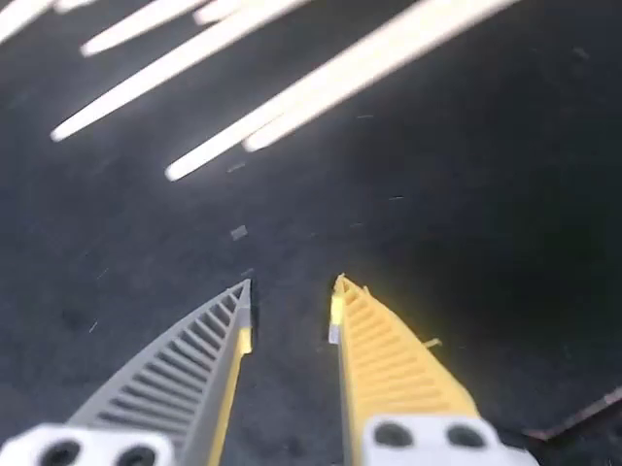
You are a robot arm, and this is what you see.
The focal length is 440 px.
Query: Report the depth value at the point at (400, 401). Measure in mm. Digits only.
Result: 85
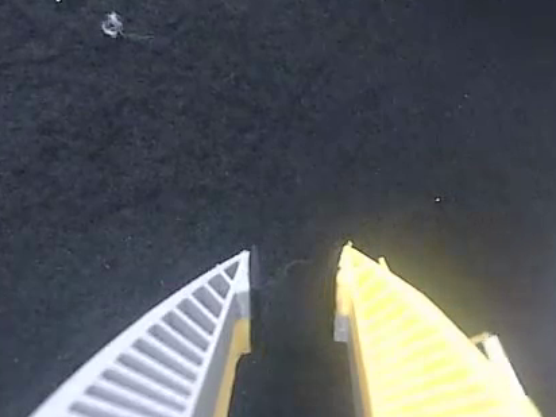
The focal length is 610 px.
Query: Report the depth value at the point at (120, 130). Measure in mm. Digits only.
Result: 195
